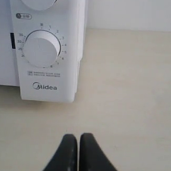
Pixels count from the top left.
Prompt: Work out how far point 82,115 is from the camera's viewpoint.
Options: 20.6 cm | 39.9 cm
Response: 39.9 cm

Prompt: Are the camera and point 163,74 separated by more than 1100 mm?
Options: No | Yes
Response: No

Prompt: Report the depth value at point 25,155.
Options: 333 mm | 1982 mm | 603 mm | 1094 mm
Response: 333 mm

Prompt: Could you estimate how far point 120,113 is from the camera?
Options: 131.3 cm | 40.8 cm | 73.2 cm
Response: 40.8 cm

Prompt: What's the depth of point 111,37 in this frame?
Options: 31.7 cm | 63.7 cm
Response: 63.7 cm

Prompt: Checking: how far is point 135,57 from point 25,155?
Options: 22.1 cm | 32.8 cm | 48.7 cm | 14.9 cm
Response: 32.8 cm

